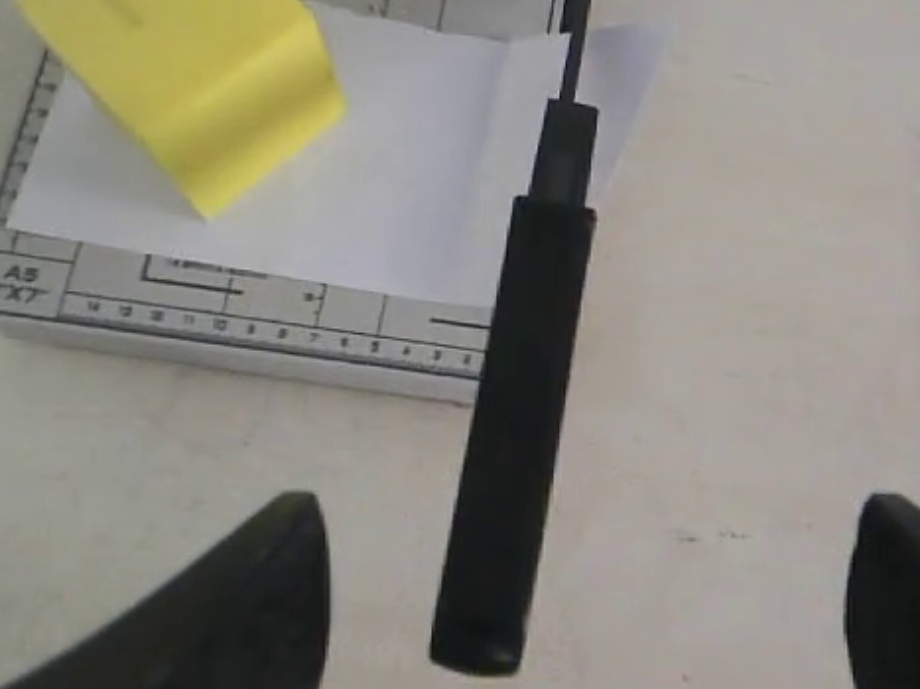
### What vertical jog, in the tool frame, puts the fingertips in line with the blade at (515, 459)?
0.024 m down

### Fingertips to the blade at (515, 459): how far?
0.075 m

